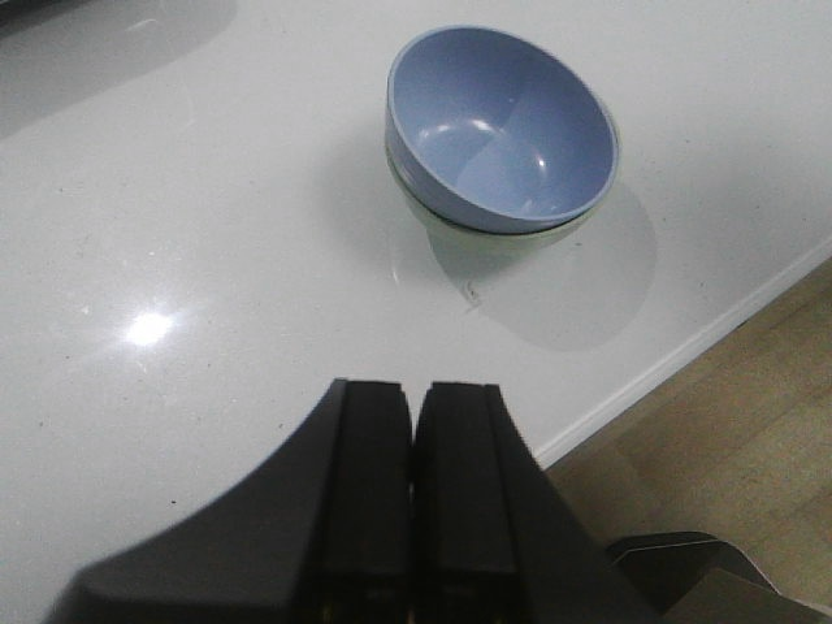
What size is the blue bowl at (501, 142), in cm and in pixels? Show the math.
Physical span ≈ 12.8 cm
Opposite edges: (386, 130), (614, 130)
Span in pixels = 614 - 386 = 228 px
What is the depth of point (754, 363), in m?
1.201
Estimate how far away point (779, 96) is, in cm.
45.4
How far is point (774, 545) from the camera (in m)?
1.053
